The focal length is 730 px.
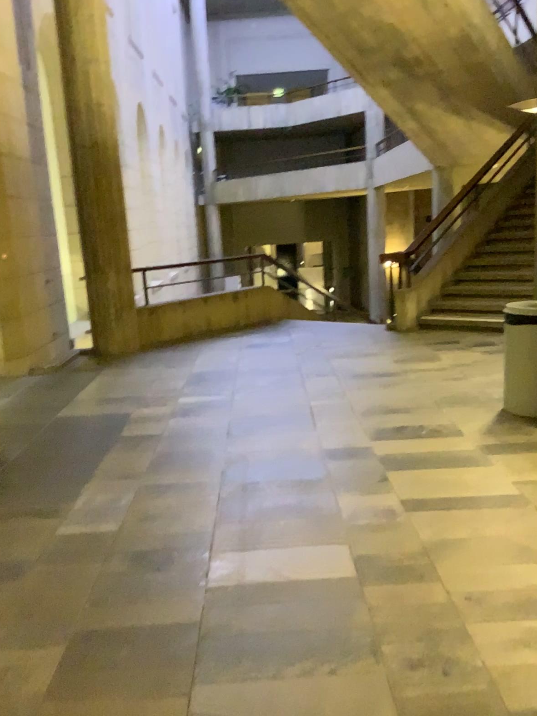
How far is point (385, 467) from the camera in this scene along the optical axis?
402 cm

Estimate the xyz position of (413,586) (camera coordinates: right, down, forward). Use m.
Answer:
(0.55, 0.86, 2.72)

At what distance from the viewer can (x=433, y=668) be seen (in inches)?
87.3

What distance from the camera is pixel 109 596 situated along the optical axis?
2773 millimetres

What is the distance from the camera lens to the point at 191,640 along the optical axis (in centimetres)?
245

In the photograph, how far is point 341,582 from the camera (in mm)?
2788

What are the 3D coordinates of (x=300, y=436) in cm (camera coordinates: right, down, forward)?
(21, 50, 463)

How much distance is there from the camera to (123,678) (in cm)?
226

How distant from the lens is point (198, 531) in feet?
10.9

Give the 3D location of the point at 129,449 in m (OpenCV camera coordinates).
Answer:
(-0.87, 0.58, 4.55)

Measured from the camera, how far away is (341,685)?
2.17 m

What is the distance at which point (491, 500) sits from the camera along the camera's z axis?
11.4ft
